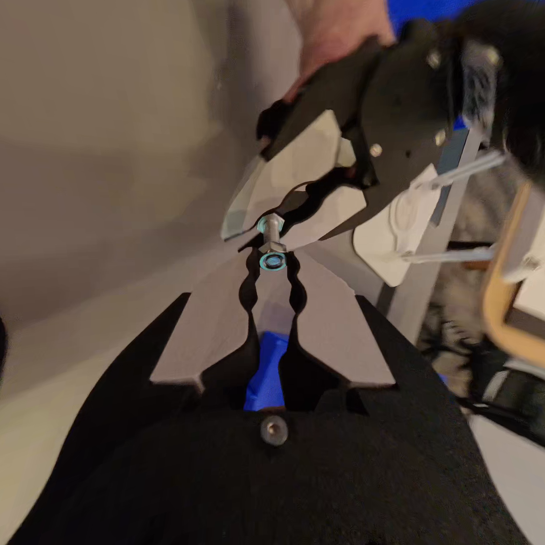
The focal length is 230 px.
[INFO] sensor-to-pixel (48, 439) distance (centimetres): 18.4
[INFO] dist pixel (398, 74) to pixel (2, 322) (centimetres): 28.3
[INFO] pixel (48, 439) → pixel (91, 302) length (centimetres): 11.6
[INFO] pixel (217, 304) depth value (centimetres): 8.7
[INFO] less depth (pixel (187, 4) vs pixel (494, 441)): pixel (187, 4)
